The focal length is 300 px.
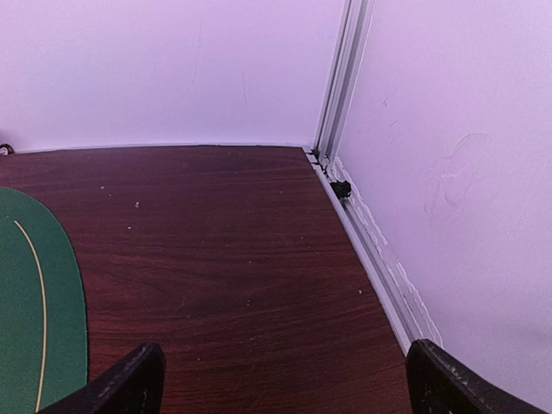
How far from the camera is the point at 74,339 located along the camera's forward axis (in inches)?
6.58

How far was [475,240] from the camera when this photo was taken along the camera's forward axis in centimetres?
20.5

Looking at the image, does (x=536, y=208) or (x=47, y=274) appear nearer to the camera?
(x=536, y=208)

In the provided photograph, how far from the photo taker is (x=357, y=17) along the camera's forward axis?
1.076ft

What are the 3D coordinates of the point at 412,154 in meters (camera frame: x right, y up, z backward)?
(0.143, 0.055, -0.283)

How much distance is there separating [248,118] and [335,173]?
0.501 ft

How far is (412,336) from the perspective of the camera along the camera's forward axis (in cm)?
23.7

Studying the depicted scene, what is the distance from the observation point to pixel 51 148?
14.35 inches

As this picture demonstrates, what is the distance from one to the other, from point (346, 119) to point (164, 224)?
296mm

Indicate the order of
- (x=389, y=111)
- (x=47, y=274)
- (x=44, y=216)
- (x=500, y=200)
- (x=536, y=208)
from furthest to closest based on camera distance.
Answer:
1. (x=389, y=111)
2. (x=44, y=216)
3. (x=47, y=274)
4. (x=500, y=200)
5. (x=536, y=208)

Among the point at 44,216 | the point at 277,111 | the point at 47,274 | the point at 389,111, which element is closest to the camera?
the point at 47,274

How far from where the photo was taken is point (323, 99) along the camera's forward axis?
1.385 ft

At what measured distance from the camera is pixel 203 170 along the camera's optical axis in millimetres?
359

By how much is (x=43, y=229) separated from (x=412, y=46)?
1.410 ft

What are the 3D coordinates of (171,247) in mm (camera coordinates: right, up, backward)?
(-95, -37, -256)

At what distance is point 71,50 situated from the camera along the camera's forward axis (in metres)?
0.29

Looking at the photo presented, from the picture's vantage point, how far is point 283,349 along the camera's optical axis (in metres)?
0.20

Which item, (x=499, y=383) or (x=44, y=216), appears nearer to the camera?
(x=499, y=383)

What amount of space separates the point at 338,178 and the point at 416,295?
0.700 ft

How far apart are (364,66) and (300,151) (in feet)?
0.51

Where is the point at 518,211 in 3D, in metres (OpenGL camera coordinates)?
(0.175, -0.003, -0.164)

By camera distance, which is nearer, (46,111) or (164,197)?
(164,197)

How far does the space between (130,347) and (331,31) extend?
426mm
